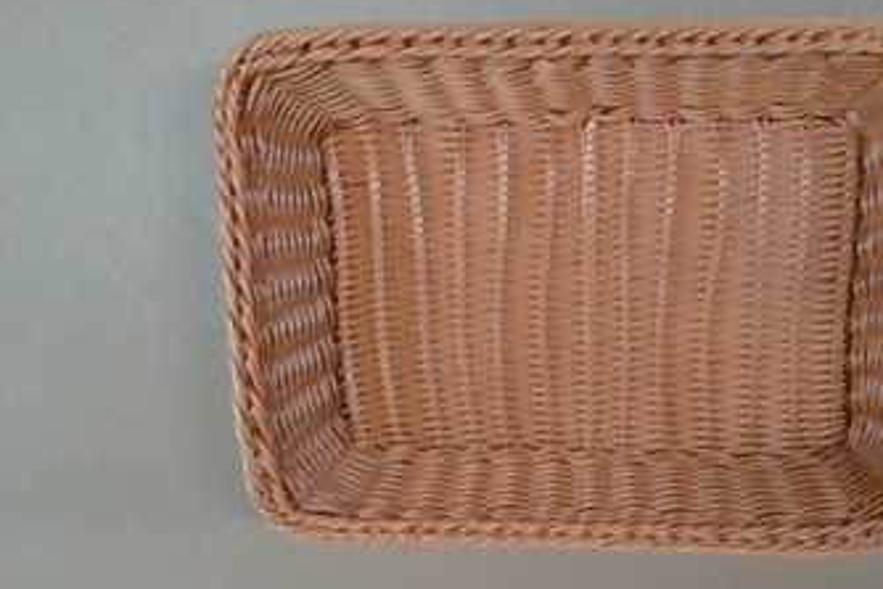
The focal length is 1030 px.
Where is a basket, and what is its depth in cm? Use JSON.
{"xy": [604, 283], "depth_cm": 53.4}
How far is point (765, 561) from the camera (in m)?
0.563
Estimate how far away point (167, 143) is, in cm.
53.7
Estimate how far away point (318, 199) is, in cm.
53.0
